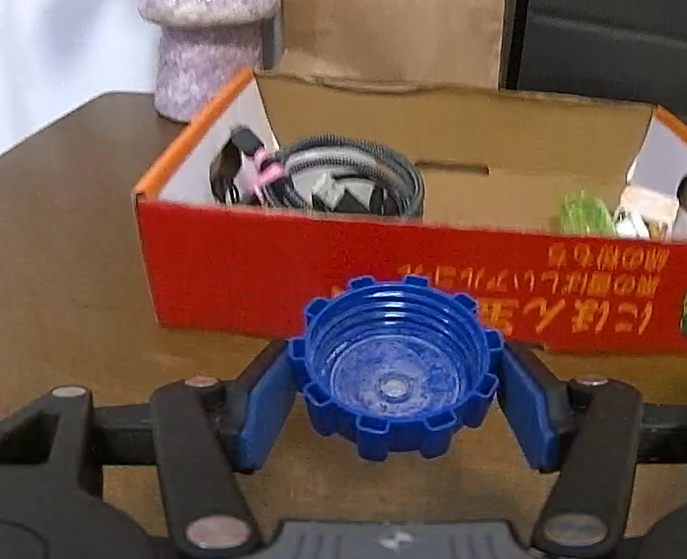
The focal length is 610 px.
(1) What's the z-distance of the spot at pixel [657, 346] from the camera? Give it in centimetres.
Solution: About 27.6 centimetres.
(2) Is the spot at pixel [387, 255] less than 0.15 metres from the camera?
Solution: no
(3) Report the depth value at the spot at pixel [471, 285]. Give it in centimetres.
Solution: Estimated at 26.0 centimetres.
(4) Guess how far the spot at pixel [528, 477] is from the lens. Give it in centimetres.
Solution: Roughly 22.1 centimetres from the viewpoint.
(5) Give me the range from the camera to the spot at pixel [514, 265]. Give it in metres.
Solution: 0.251 metres, roughly.
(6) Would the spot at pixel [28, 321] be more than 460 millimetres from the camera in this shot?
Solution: no
